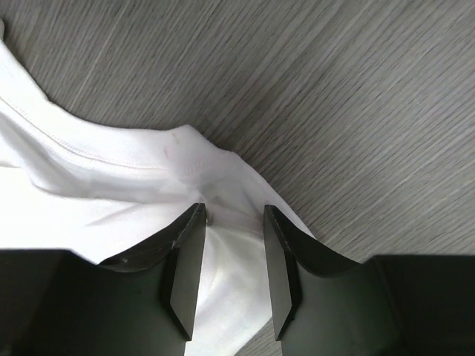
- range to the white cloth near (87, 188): 170 mm
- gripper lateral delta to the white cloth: left by 86 mm
